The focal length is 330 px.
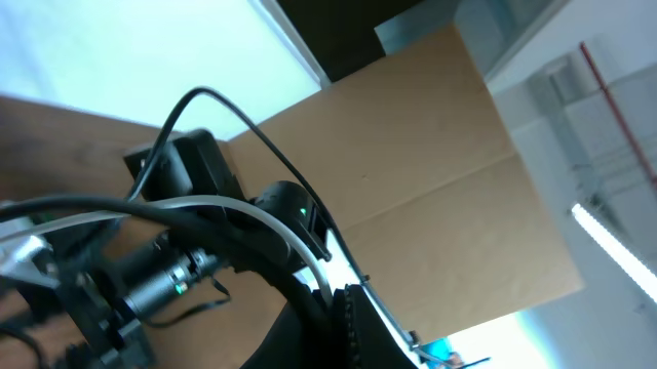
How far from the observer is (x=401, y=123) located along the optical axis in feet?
3.15

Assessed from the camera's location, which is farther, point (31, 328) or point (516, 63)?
point (516, 63)

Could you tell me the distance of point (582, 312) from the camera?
297.7 centimetres

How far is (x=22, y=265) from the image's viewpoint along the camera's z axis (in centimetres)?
18.0

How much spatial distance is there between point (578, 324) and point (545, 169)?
1.43 metres

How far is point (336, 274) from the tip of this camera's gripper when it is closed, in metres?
0.21

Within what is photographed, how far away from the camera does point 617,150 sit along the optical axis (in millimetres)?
2678

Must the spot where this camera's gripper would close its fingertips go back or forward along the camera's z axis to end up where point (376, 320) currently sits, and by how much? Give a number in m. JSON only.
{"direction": "back", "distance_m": 0.024}

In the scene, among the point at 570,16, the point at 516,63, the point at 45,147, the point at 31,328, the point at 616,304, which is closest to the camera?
the point at 31,328

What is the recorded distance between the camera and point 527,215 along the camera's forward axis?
35.28 inches

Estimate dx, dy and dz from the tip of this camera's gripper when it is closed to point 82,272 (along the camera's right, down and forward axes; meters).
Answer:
(-0.161, 0.023, 0.120)

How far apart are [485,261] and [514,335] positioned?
2.68 m

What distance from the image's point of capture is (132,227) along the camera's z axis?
577mm

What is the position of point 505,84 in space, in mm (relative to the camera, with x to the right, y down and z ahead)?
(1464, -845, 2779)

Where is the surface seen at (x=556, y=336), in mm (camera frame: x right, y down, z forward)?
(2070, 1392, 3023)

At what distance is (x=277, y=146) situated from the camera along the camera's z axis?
1056mm

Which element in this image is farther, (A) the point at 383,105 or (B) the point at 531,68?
(B) the point at 531,68

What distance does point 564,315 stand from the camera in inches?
118.60

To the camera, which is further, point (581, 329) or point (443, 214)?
point (581, 329)

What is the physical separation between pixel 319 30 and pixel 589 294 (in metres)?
3.50

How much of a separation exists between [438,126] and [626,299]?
3.23 m

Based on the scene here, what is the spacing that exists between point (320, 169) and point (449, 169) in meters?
0.37

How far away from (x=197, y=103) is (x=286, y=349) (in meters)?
0.77

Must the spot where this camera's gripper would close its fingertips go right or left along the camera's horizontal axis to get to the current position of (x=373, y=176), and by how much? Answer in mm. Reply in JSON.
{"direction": "right", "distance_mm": 125}

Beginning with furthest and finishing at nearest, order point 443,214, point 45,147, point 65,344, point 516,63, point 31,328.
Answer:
point 516,63 > point 443,214 > point 45,147 > point 65,344 > point 31,328

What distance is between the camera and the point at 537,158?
3094mm

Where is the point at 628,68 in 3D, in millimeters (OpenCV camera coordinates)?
(2253, -886, 2499)
